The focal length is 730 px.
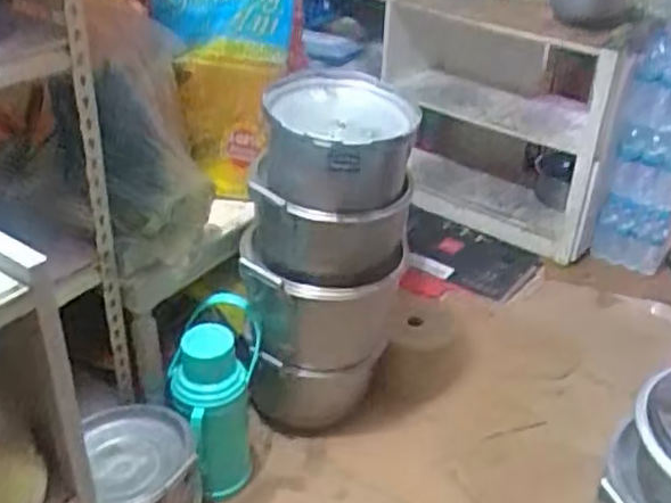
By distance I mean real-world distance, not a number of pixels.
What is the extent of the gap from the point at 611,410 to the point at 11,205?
4.984ft

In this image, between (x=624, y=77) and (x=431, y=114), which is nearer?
(x=624, y=77)

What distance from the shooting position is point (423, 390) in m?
1.816

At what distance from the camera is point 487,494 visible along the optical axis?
1614 mm

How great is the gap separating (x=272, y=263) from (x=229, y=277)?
14.7cm

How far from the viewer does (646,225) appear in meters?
2.388

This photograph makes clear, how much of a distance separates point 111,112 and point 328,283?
1.744 ft

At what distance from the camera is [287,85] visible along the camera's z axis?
152.7 cm

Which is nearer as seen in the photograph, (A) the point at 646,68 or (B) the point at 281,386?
(B) the point at 281,386

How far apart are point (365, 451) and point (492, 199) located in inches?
49.35

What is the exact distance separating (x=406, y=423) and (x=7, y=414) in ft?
3.375

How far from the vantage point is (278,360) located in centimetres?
165.3

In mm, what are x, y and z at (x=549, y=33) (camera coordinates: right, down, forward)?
(736, -751, 2424)

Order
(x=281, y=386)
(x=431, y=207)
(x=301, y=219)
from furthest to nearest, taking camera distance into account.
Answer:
(x=431, y=207), (x=281, y=386), (x=301, y=219)

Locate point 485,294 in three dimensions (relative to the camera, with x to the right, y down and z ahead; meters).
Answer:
(0.501, 0.142, 2.381)

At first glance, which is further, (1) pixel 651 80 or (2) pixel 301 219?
(1) pixel 651 80

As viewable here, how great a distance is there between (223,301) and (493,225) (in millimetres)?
1319

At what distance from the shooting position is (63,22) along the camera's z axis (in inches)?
48.63

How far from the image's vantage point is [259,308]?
5.278ft

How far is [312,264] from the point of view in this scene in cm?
150.2

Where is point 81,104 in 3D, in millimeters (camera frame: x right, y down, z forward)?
(-443, -259, 1311)

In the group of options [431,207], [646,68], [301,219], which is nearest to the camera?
[301,219]

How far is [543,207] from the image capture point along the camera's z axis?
8.607ft
